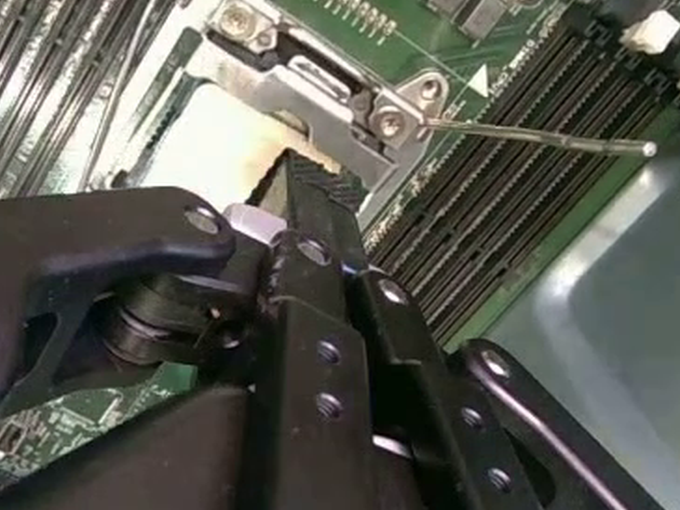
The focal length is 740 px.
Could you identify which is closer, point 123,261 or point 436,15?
point 123,261

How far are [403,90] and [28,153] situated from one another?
0.101 meters

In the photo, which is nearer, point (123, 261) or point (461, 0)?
point (123, 261)

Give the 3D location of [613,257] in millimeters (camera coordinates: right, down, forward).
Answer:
(75, 1, 214)

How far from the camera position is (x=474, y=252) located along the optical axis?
0.718 feet

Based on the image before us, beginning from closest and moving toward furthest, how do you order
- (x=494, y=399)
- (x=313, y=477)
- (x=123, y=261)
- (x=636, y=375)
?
(x=313, y=477) → (x=123, y=261) → (x=494, y=399) → (x=636, y=375)

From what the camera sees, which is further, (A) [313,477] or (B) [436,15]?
(B) [436,15]

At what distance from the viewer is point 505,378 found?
124 millimetres

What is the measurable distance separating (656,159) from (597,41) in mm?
48

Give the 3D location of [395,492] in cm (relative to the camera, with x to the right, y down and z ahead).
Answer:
(0.6, 2.8, 9.0)

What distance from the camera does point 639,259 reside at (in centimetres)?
20.5

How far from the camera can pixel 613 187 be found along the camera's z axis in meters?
0.215

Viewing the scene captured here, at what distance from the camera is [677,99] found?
0.191 meters

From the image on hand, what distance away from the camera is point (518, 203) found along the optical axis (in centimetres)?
21.3

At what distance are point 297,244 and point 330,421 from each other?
49 millimetres

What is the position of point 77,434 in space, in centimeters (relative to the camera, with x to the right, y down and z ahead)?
(-8.7, 6.0, 23.8)

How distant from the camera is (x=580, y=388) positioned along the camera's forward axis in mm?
196

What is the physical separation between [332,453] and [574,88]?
148mm

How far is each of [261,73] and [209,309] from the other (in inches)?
3.29

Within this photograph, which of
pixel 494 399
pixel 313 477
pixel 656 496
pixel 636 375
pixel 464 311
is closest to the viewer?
pixel 313 477

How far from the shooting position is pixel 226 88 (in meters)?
0.180

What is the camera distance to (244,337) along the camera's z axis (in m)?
0.113

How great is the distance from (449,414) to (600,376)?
10.7cm
